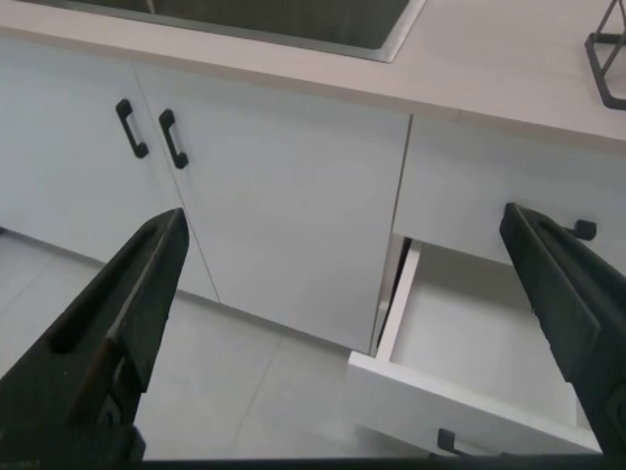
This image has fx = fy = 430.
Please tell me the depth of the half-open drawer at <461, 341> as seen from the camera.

I'd estimate 0.704 meters.

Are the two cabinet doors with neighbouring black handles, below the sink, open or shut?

Both cabinet doors are shut.

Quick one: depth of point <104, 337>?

About 0.083 meters.

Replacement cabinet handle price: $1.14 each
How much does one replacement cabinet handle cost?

One replacement cabinet handle costs $1.14.

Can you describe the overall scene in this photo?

A gripper with two dark fingers faces a row of white kitchen cabinets with black handles under a pale countertop. Part of a sink shows at the top, and a black wire-frame object sits on the counter at the right. Below is a light tiled floor, and there is a drawer unit on the right side.

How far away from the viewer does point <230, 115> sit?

Roughly 0.569 meters from the viewpoint.

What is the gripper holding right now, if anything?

Nothing, it is empty.

